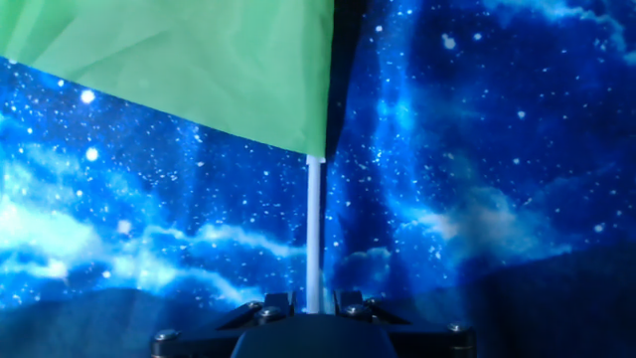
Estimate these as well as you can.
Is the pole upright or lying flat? Upright
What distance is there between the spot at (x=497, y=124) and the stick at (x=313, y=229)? 13.0 centimetres.
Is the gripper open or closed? Mostly closed, around the white stick
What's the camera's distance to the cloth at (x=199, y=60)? 29.1 centimetres.
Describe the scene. A dark gripper at the bottom of the view holds a thin white stick with a green flag attached. Behind it is a blue backdrop printed with stars and glowing clouds, like a night sky.
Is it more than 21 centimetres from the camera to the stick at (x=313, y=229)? Yes.
